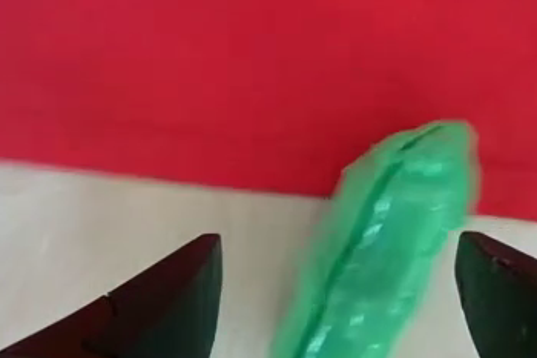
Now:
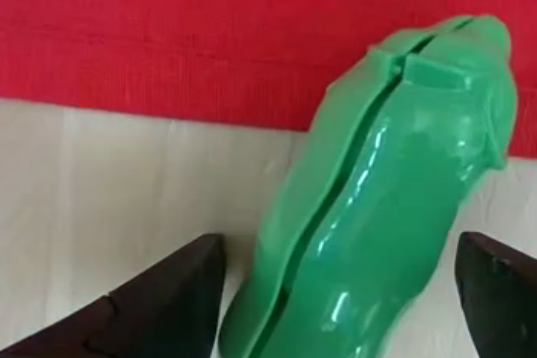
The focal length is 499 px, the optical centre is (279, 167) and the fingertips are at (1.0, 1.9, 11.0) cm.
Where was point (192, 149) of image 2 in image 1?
[249, 211]
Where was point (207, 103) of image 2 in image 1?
[260, 180]
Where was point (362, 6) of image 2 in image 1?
[366, 116]
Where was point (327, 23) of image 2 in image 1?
[341, 127]
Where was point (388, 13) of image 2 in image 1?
[384, 120]
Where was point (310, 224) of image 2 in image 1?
[337, 264]
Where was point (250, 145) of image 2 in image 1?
[290, 208]
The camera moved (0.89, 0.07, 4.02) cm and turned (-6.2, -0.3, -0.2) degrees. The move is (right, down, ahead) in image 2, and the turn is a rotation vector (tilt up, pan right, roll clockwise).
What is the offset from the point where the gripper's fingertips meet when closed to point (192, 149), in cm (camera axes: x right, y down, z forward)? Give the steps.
Match in image 1: (249, 211)
Lens distortion: small
Corrected for the turn = (249, 211) rotated by (6.2, 0.3, 0.2) degrees = (252, 157)
Shift in x = 252 − 192 = 60 px
Pixels from centre = 252 − 279 = -27 px
Depth = (focal length × move right − pixels from centre × move ahead) ÷ shift = (499 × 0.89 − (-27) × 4.02) ÷ 60 = (444.11 − (-108.54)) ÷ 60 = 552.65 ÷ 60 = 9.2 cm
Right of the camera = (x − centre x) × depth ÷ focal length = (192 − 279) × 9.2 ÷ 499 = -1.6 cm
Down from the camera = (y − centre y) × depth ÷ focal length = (149 − 167) × 9.2 ÷ 499 = -0.3 cm
Offset = (right, down, depth) − fingertips = (-1.6, -0.3, 9.2) − (1.0, 1.9, 11.0) = (-2.6, -2.2, -1.8) cm
Is that point where the fingertips would close? no
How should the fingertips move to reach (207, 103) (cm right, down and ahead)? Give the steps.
Match in image 1: (260, 180)
Lens distortion: small
Corrected for the turn = (260, 180) rotated by (6.2, 0.3, 0.2) degrees = (263, 126)
Shift in x = 263 − 207 = 56 px
Pixels from centre = 263 − 279 = -16 px
Depth = (focal length × move right − pixels from centre × move ahead) ÷ shift = (499 × 0.89 − (-16) × 4.02) ÷ 56 = (444.11 − (-64.32)) ÷ 56 = 508.43 ÷ 56 = 9.1 cm
Right of the camera = (x − centre x) × depth ÷ focal length = (207 − 279) × 9.1 ÷ 499 = -1.3 cm
Down from the camera = (y − centre y) × depth ÷ focal length = (103 − 167) × 9.1 ÷ 499 = -1.2 cm
Offset = (right, down, depth) − fingertips = (-1.3, -1.2, 9.1) − (1.0, 1.9, 11.0) = (-2.3, -3.1, -1.9) cm
Is that point where the fingertips would close? no
